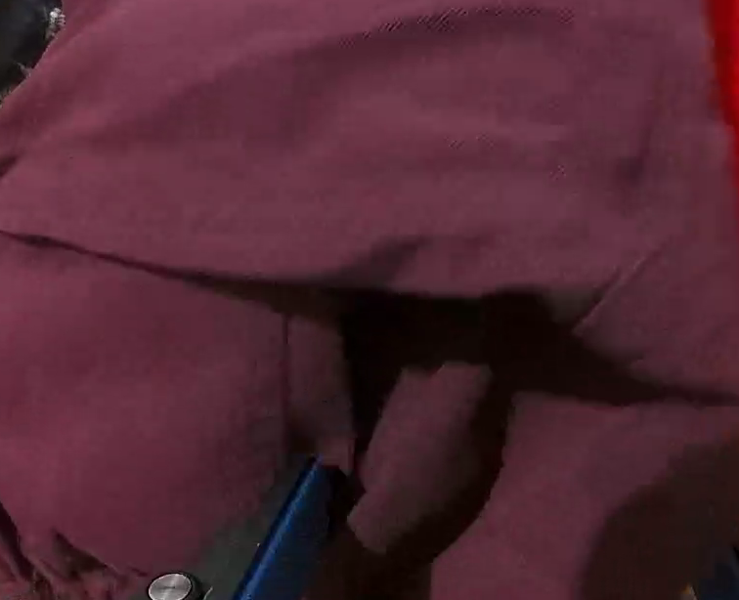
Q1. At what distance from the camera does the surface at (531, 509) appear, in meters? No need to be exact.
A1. Roughly 0.09 meters

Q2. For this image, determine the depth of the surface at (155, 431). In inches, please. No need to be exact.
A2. Roughly 4 inches

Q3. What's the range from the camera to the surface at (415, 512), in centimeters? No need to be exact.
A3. Roughly 10 centimeters

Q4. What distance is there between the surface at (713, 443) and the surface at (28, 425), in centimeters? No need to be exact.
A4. Roughly 15 centimeters

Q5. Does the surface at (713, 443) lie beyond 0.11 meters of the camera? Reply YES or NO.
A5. NO

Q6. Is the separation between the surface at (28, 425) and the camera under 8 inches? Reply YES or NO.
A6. YES

